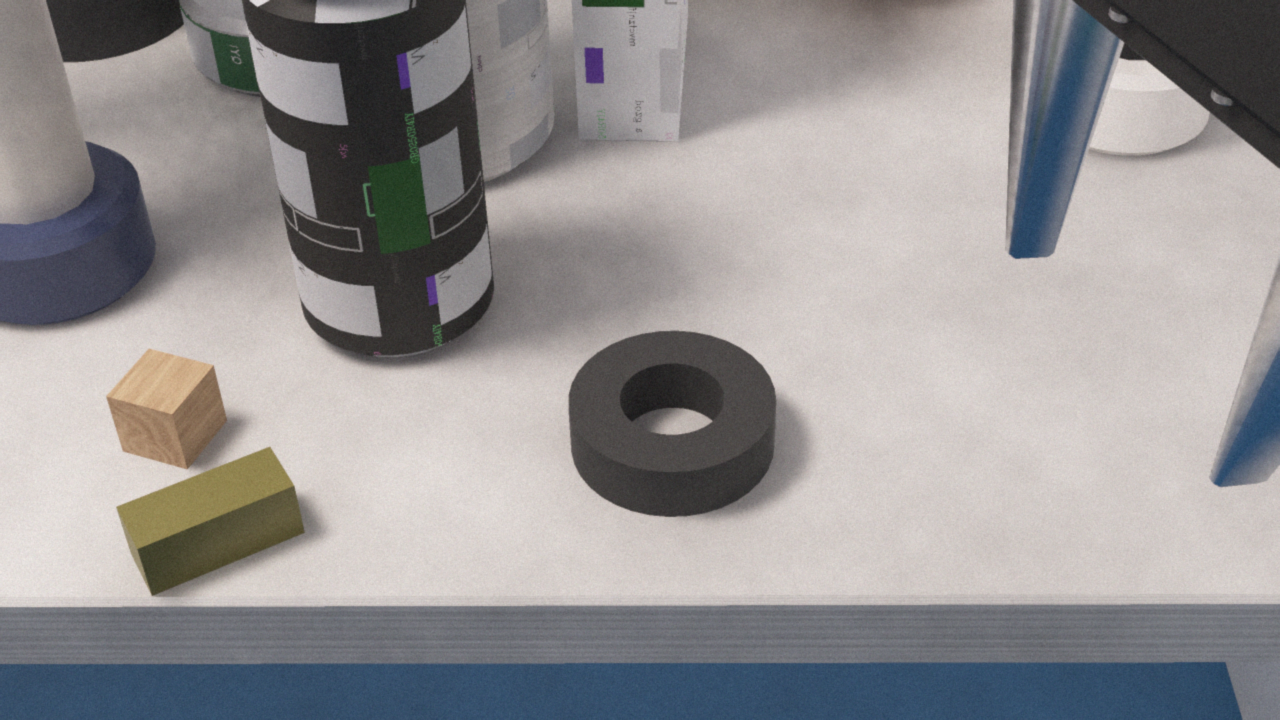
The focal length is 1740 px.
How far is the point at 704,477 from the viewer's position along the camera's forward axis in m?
0.510

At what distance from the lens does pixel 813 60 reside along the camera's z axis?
709mm

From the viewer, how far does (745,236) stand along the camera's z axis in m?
0.622

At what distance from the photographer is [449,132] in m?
0.527

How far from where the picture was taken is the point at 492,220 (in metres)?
0.632

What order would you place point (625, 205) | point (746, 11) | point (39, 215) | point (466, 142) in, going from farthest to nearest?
1. point (746, 11)
2. point (625, 205)
3. point (39, 215)
4. point (466, 142)

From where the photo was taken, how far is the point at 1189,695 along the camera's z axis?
1478mm

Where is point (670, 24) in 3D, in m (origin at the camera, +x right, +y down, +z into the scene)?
(0.011, -0.122, 0.633)

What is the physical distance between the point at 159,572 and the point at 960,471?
0.239 meters

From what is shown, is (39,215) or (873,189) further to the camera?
(873,189)

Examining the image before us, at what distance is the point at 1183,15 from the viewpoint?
291 mm

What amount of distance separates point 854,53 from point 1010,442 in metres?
0.231

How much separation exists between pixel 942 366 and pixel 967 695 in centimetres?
97.5

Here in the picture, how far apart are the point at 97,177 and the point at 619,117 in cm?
19.2

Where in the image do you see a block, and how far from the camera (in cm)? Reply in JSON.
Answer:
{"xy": [211, 520], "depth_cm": 49.6}

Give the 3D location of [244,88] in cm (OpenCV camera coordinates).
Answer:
(-15.7, -10.8, 69.1)

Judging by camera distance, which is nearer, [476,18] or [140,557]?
[140,557]

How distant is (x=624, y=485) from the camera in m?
0.516
